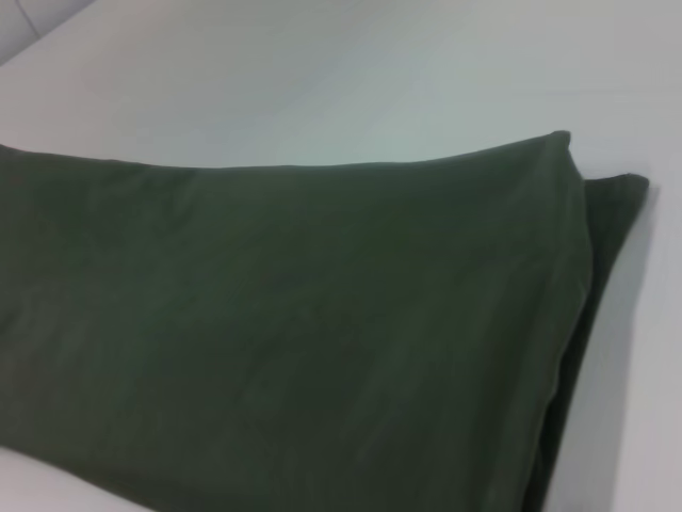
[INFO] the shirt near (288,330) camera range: 312 mm
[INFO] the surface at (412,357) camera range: 273 mm
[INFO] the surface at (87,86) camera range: 712 mm
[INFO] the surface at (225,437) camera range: 273 mm
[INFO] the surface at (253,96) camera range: 553 mm
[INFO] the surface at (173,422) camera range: 291 mm
